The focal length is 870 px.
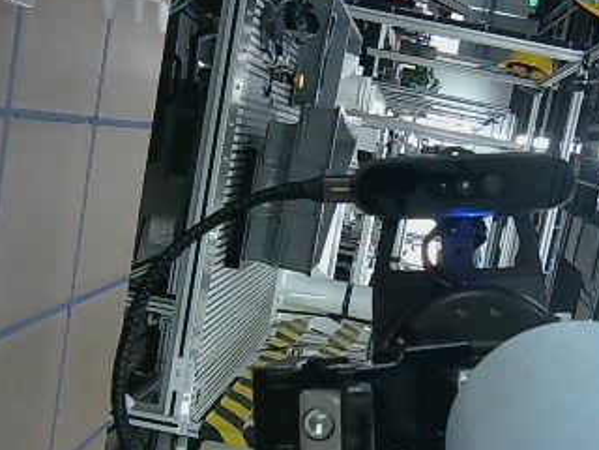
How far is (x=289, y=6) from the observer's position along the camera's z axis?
7.002ft

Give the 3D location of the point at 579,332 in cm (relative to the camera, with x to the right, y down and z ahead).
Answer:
(6.2, 2.4, 18.6)

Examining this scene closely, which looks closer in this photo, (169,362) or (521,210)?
(521,210)

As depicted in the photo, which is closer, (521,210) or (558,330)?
(558,330)

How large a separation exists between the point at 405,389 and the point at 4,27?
72.8 cm

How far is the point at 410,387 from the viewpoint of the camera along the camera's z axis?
0.25m

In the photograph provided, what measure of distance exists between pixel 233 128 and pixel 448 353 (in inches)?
68.99

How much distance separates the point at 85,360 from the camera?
4.136 feet

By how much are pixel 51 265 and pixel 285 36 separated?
1.19 meters

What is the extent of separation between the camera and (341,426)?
9.33 inches

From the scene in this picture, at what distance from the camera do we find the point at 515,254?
33.7 cm

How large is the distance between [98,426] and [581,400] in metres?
1.31

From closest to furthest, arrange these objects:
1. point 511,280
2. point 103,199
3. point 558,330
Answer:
point 558,330, point 511,280, point 103,199

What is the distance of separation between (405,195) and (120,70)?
3.051 ft

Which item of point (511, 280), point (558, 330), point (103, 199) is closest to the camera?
point (558, 330)

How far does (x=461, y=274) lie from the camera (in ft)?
1.05

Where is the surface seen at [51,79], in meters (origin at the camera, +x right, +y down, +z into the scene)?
(-0.265, -0.155, 0.987)

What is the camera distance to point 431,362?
0.26m

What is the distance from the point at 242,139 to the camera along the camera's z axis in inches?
80.83

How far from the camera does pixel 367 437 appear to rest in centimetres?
23.4

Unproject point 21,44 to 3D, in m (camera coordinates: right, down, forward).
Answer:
(-0.273, -0.177, 0.910)

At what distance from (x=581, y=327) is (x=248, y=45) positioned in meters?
1.84
